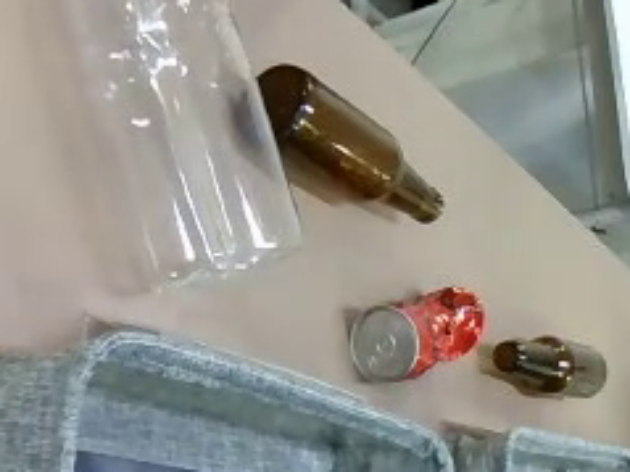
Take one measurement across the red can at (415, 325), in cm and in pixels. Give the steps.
Physical size ≈ 4.3 cm
Edge pixels: (409, 303), (426, 366)
Size in the image = √((426 - 409)² + (366 - 303)²) = 65 px
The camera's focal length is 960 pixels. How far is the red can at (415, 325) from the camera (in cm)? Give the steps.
Distance = focal length × physical size / size in the image = 960 × 4.3 / 65 = 63.5 cm
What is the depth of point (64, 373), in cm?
33.7
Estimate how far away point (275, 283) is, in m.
0.573
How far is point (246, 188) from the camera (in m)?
0.470
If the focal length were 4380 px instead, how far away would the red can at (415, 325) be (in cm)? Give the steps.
Distance = focal length × physical size / size in the image = 4380 × 4.3 / 65 = 289.8 cm
